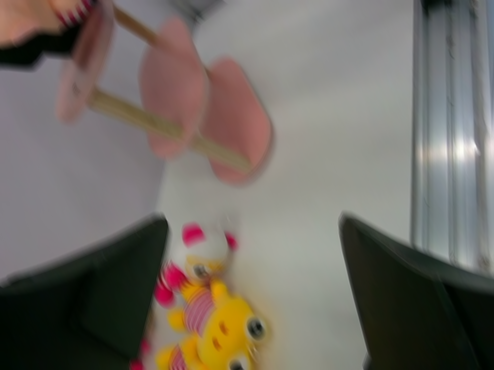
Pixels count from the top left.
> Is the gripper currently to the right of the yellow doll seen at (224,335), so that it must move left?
yes
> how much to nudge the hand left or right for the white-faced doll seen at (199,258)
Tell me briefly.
Best guess: 96 mm left.
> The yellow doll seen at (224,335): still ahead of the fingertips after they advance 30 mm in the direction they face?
yes
